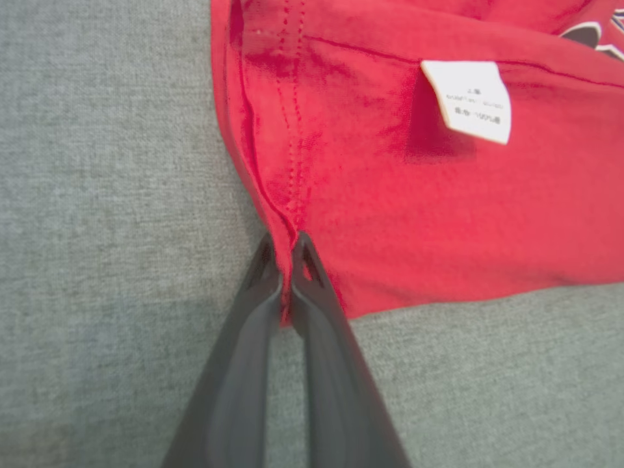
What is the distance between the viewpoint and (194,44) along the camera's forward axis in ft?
0.336

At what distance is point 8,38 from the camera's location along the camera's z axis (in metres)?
0.084

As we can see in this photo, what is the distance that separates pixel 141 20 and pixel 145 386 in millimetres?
117

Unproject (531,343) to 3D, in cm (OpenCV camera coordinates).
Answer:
(8.1, 4.1, 12.6)

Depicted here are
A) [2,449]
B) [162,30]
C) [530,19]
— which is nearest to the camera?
[2,449]

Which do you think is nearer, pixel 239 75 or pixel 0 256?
pixel 0 256

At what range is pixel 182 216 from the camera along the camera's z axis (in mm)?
91

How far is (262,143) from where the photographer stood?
10.3 cm

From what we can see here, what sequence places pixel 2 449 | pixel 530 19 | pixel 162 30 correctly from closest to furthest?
pixel 2 449
pixel 162 30
pixel 530 19

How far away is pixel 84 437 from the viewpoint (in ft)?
0.247

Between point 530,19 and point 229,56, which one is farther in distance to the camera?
point 530,19

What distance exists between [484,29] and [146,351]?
6.32 inches

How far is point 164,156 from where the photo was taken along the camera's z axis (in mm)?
92

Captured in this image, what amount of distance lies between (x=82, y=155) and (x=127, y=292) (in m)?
0.043

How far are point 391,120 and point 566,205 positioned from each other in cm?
8.4

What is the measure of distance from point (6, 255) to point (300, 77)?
0.105 metres

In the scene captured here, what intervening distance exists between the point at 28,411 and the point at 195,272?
54 mm

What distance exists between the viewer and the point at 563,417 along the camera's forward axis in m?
0.128

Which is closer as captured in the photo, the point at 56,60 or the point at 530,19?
the point at 56,60

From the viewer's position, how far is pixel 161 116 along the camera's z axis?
94mm

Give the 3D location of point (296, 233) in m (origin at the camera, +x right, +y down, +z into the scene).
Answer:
(-0.005, 0.000, 0.098)

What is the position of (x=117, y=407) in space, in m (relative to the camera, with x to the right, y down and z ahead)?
(-0.051, 0.046, 0.079)

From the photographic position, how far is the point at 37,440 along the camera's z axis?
0.235 feet
